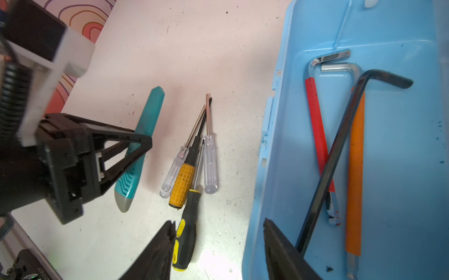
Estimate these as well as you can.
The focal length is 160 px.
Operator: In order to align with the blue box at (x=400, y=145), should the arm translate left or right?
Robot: right
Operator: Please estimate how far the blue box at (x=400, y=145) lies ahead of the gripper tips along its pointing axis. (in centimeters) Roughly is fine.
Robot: 7
